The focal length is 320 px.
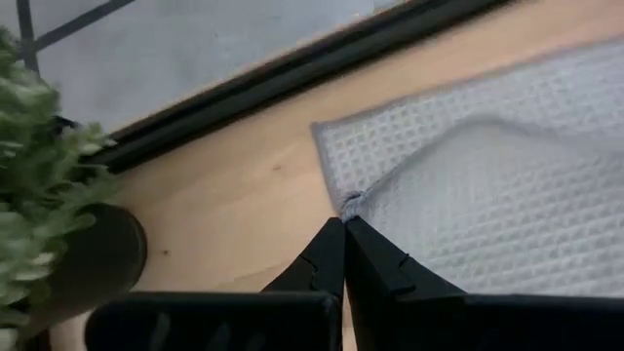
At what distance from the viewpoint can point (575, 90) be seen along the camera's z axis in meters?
0.18

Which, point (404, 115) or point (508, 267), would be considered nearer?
point (508, 267)

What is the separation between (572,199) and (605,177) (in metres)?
0.02

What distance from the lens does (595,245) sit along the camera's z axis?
165 millimetres

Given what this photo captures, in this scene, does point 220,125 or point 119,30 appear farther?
point 119,30

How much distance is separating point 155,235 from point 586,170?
26.8 cm

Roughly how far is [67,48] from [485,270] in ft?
3.75

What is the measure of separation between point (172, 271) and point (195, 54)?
0.71 m

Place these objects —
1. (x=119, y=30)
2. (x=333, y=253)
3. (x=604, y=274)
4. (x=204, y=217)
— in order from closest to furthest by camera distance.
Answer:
(x=333, y=253) < (x=604, y=274) < (x=204, y=217) < (x=119, y=30)

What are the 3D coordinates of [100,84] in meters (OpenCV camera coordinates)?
(-0.564, -0.250, 0.824)

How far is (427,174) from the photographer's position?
0.621ft

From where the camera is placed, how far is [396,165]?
0.19 m

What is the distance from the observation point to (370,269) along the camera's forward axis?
71mm

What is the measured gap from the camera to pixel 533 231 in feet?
0.56

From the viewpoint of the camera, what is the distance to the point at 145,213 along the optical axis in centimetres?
22.2

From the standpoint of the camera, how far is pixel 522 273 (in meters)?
0.17

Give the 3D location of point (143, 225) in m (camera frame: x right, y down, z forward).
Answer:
(-0.120, 0.033, 0.220)
